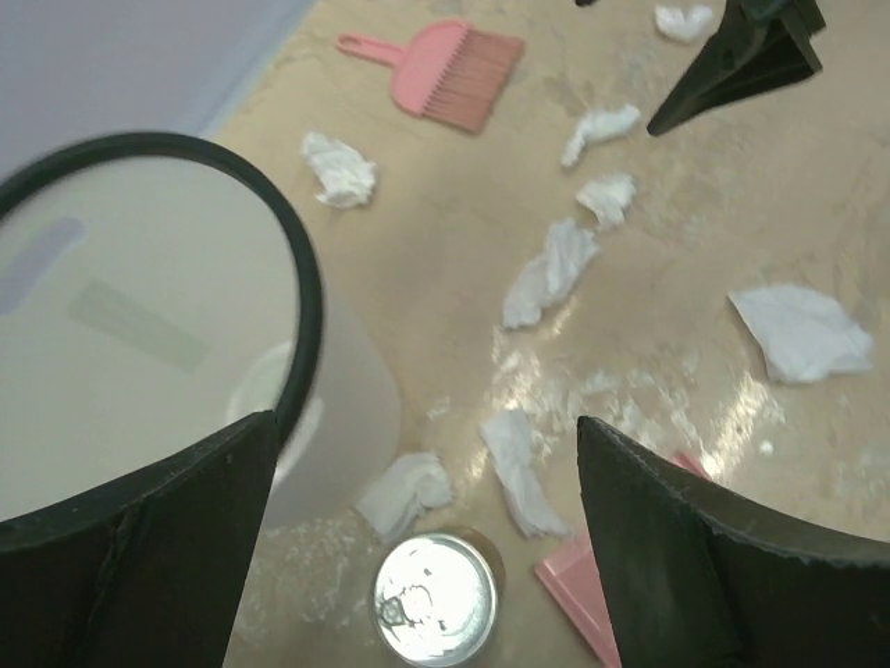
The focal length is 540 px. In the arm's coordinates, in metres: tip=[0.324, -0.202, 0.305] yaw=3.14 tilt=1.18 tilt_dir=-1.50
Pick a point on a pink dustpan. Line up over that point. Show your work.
Pink dustpan: at (570, 571)
Going straight down, the gripper lands at: (501, 490)
Offset right in the image ~ 0.049 m
Offset up in the image ~ -0.059 m
Image right, in the arm's axes = (cos(yaw), sin(yaw)) = (cos(3.14), sin(3.14)) = (-1.000, 0.002)
Image up, in the arm's axes = (-sin(yaw), cos(yaw)) = (-0.002, -1.000)
Move = offset right * image right + offset up * image up = 0.049 * (-1.000, 0.002) + (-0.059) * (-0.002, -1.000) = (-0.049, 0.059) m
Goal = tip + move = (0.324, -0.202) + (-0.049, 0.059) = (0.275, -0.143) m
Length of the move = sqrt((-0.049)**2 + 0.059**2) = 0.077 m
Already lined up (within 0.02 m)? 0.077 >= 0.02, so no
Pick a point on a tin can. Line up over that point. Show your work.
Tin can: at (440, 581)
Going straight down, the gripper lands at: (501, 490)
Offset right in the image ~ -0.030 m
Offset up in the image ~ -0.056 m
Image right, in the arm's axes = (cos(yaw), sin(yaw)) = (cos(3.14), sin(3.14)) = (-1.000, 0.002)
Image up, in the arm's axes = (-sin(yaw), cos(yaw)) = (-0.002, -1.000)
Move = offset right * image right + offset up * image up = -0.030 * (-1.000, 0.002) + (-0.056) * (-0.002, -1.000) = (0.030, 0.056) m
Goal = tip + move = (0.324, -0.202) + (0.030, 0.056) = (0.354, -0.146) m
Length of the move = sqrt(0.030**2 + 0.056**2) = 0.064 m
Already lined up (within 0.02 m)? 0.064 >= 0.02, so no
